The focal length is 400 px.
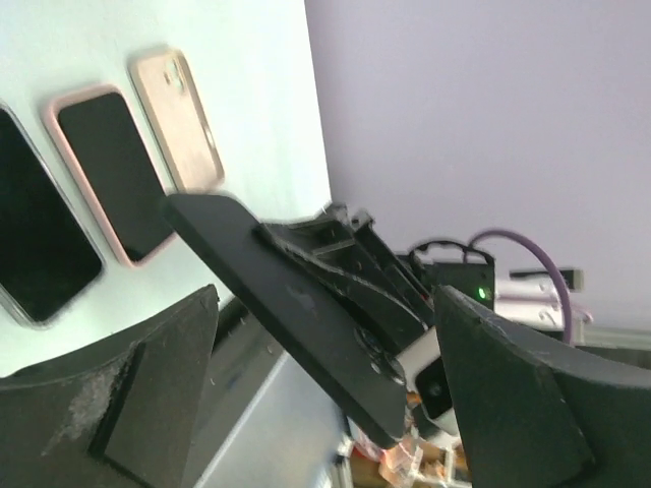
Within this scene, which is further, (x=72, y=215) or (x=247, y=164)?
(x=247, y=164)

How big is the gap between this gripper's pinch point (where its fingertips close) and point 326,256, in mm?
102

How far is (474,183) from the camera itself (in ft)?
2.726

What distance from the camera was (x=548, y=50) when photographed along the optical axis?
692 mm

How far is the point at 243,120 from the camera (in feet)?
1.784

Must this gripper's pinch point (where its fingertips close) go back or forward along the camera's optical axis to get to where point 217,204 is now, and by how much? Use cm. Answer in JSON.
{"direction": "forward", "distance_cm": 6.0}

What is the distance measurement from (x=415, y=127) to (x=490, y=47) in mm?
194

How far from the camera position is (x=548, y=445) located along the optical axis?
0.072 meters

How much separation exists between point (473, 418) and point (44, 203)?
312 millimetres

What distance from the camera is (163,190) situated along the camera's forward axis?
391 mm

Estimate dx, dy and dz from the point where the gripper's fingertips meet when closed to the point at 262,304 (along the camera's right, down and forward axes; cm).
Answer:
(-2.6, 0.7, 1.9)

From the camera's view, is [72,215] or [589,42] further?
[589,42]

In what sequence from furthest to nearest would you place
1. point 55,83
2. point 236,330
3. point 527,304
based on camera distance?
point 236,330, point 527,304, point 55,83

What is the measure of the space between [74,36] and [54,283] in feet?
0.645

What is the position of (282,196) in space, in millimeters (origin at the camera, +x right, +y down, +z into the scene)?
(-77, -83, 656)

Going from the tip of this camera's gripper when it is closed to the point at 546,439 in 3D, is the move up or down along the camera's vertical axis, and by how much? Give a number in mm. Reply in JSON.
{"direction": "down", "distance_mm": 18}

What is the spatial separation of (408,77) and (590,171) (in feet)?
1.289

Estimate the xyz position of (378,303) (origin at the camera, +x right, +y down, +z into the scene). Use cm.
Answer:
(3.2, 3.6, 25.2)

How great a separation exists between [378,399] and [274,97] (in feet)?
1.805

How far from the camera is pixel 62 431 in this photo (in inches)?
2.46

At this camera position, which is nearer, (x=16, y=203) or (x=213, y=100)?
(x=16, y=203)

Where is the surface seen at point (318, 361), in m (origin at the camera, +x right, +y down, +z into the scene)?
(-0.004, 0.048, 0.166)

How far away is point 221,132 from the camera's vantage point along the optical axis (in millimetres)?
497

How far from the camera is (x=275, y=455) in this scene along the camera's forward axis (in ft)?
2.090

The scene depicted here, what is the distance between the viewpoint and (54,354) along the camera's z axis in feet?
0.988

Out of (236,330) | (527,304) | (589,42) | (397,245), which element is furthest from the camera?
(397,245)

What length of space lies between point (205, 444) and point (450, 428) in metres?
0.336
